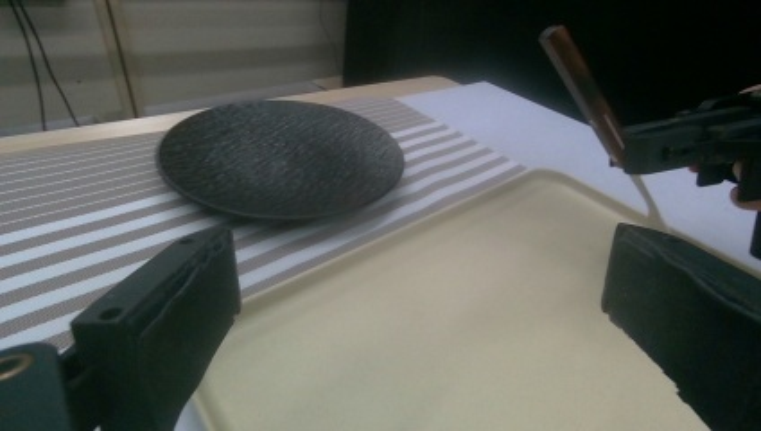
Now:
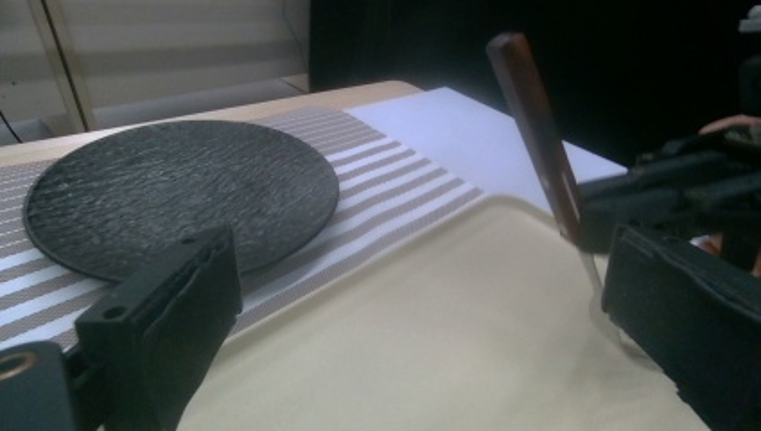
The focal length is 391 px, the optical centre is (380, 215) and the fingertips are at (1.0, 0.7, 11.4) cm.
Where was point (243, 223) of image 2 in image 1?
[324, 182]
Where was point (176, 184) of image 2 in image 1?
[264, 150]
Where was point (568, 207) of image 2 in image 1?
[613, 141]
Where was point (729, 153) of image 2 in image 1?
[753, 107]
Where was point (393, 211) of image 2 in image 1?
[449, 179]
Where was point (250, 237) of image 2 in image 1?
[332, 192]
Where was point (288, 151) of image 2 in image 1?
[354, 127]
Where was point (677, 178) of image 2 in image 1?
[704, 121]
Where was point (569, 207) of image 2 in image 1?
[615, 141]
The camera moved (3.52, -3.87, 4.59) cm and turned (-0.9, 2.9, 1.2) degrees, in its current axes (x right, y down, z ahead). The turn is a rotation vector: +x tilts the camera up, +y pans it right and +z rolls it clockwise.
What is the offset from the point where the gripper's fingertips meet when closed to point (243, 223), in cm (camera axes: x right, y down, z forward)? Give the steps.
Same point in image 1: (324, 182)
Lens distortion: small
With the camera's turn undone = (324, 182) rotated by (0.9, -2.9, -1.2) degrees = (303, 177)
Parallax in x = 303 - 243 = 60 px
Pixels from centre = 303 - 380 = -77 px
Depth = (focal length * move right - pixels from centre * move ahead) / parallax = (391 * 3.52 - (-77) * 4.59) / 60 = (1376.32 - (-353.43)) / 60 = 1729.75 / 60 = 28.8 cm
Right of the camera = (x - centre x) * depth / focal length = (243 - 380) * 28.8 / 391 = -10.1 cm
Down from the camera = (y - centre y) * depth / focal length = (223 - 215) * 28.8 / 391 = 0.6 cm
From the fingertips = (right, down, depth) - fingertips = (-10.1, 0.6, 28.8) - (1.0, 0.7, 11.4) = (-11.1, -0.1, 17.4) cm
Would closing now pinch that exact spot? no
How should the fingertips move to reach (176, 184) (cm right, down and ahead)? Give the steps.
Same point in image 1: (264, 150)
Lens distortion: small
With the camera's turn undone = (264, 150) rotated by (0.9, -2.9, -1.2) degrees = (240, 145)
Parallax in x = 240 - 176 = 64 px
Pixels from centre = 240 - 380 = -140 px
Depth = (focal length * move right - pixels from centre * move ahead) / parallax = (391 * 3.52 - (-140) * 4.59) / 64 = (1376.32 - (-642.6)) / 64 = 2018.92 / 64 = 31.5 cm
Right of the camera = (x - centre x) * depth / focal length = (176 - 380) * 31.5 / 391 = -16.4 cm
Down from the camera = (y - centre y) * depth / focal length = (184 - 215) * 31.5 / 391 = -2.5 cm
From the fingertips = (right, down, depth) - fingertips = (-16.4, -2.5, 31.5) - (1.0, 0.7, 11.4) = (-17.4, -3.2, 20.1) cm
Would closing now pinch that exact spot? no
